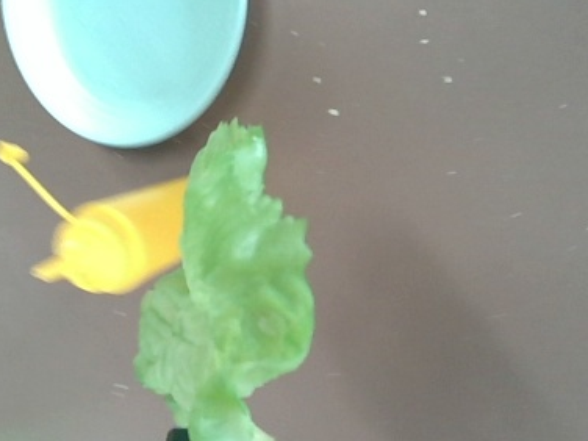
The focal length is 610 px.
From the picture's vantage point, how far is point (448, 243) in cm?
38.4

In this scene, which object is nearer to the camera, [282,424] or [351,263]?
[351,263]

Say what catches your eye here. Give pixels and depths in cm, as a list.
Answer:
- ruffled green lettuce leaf (233, 293): 15.1 cm
- mint green plate (124, 0): 42.5 cm
- yellow mustard bottle (118, 246): 29.0 cm

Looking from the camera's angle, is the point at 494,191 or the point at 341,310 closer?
the point at 494,191

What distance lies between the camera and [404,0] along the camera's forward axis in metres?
0.365

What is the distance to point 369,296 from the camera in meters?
0.409

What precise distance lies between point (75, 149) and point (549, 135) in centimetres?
34.0

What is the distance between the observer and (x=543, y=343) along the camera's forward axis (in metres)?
0.376

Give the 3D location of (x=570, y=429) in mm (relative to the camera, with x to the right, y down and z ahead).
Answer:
(170, 129, 381)

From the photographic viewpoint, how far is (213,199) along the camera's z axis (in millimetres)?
152

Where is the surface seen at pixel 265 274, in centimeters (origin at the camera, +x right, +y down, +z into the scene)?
(-0.7, 1.4, 15.1)

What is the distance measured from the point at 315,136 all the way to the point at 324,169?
2.2 cm

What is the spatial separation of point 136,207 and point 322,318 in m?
0.168

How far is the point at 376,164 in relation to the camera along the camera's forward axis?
1.278 ft

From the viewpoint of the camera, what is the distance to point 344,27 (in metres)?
0.379

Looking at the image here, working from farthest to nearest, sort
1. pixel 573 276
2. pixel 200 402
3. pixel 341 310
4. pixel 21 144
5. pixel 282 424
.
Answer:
pixel 21 144 → pixel 282 424 → pixel 341 310 → pixel 573 276 → pixel 200 402

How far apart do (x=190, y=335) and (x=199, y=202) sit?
0.035 metres

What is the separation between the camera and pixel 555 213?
35.9 cm
